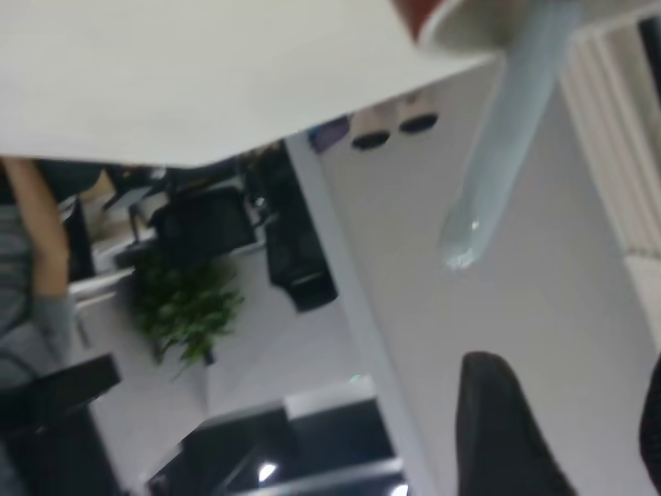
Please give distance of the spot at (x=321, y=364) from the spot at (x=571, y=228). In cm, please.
Around 259 cm.
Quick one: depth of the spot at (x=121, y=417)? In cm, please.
Around 387 cm.
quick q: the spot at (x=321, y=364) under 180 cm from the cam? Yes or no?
No.
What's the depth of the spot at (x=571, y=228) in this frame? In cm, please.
Around 159 cm.
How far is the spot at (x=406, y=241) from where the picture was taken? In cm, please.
Around 173 cm.
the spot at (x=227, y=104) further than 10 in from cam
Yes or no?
Yes.
